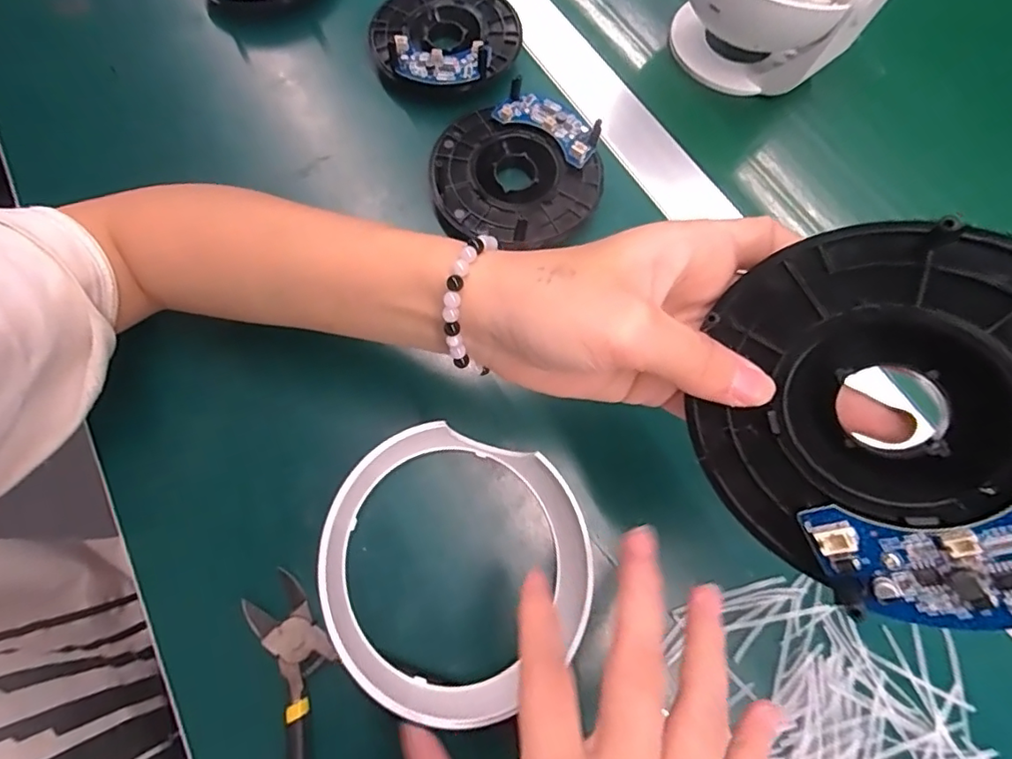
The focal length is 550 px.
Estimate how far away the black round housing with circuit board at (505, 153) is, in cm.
32.5
